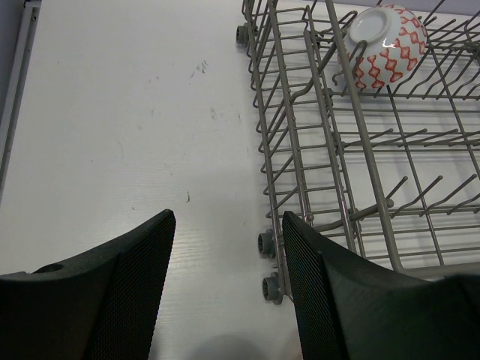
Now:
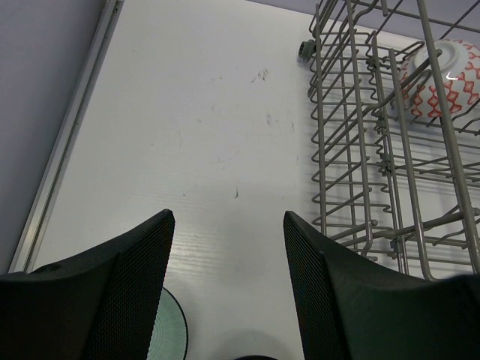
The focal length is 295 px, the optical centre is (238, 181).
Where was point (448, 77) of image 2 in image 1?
[384, 45]
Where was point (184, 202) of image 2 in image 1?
[133, 216]
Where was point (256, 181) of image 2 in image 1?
[207, 182]
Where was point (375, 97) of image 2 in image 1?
[321, 73]
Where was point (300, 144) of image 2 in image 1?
[249, 134]
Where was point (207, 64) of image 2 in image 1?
[141, 65]
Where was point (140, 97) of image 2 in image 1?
[73, 111]
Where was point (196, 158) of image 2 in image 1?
[141, 168]
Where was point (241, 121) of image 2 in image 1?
[184, 121]
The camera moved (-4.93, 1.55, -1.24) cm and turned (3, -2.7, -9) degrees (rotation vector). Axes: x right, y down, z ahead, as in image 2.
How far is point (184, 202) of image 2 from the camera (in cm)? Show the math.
Same point in image 1: (133, 216)
Lens distortion: small
Corrected for the turn = (133, 216) rotated by (-3, 2.7, 9) degrees = (142, 215)
Disparity in x = 142 - 184 = -42 px
Pixels from centre = 142 - 238 = -96 px
Depth = (focal length × move right - pixels from centre × move ahead) / disparity = (295 × (-4.93) - (-96) × (-1.24)) / (-42) = (-1454.35 - 119.04) / (-42) = -1573.39 / (-42) = 37.5 cm
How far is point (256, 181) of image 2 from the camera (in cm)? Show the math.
Same point in image 1: (207, 182)
Lens distortion: small
Corrected for the turn = (207, 182) rotated by (-3, 2.7, 9) degrees = (220, 194)
Disparity in x = 220 - 256 = -36 px
Pixels from centre = 220 - 238 = -18 px
Depth = (focal length × move right - pixels from centre × move ahead) / disparity = (295 × (-4.93) - (-18) × (-1.24)) / (-36) = (-1454.35 - 22.32) / (-36) = -1476.67 / (-36) = 41.0 cm
